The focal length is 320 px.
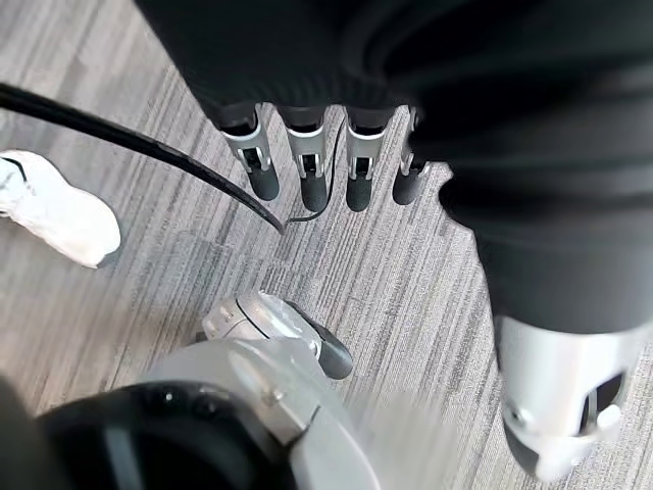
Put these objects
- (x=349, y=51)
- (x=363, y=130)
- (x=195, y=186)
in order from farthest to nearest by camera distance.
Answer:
(x=195, y=186) → (x=363, y=130) → (x=349, y=51)

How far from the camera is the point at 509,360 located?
3.02 inches

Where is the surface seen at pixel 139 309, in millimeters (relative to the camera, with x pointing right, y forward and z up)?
(-310, 512, -74)

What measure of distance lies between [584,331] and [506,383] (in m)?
0.03

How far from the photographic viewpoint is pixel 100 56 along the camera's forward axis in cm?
51.8

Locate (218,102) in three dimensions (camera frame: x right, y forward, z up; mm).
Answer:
(-30, 83, 42)

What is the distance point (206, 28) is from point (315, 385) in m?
0.15

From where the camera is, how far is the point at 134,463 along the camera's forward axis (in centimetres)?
9.0

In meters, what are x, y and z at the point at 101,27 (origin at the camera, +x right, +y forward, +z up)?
(-0.380, 0.520, 0.387)

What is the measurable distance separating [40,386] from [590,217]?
70.8 cm

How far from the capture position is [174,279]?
1.700ft

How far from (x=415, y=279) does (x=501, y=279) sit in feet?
1.65

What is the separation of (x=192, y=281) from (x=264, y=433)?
0.46 m

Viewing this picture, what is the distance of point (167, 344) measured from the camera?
0.52 metres

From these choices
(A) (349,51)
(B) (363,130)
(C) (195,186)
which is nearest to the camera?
(A) (349,51)

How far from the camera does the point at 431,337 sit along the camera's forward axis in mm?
556

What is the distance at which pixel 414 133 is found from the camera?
0.07 metres

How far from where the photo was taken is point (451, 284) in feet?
1.84

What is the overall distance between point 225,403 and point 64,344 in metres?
0.55

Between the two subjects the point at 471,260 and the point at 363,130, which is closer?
the point at 363,130

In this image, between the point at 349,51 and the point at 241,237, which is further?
the point at 241,237

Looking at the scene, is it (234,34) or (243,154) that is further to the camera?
(243,154)

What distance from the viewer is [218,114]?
102 mm
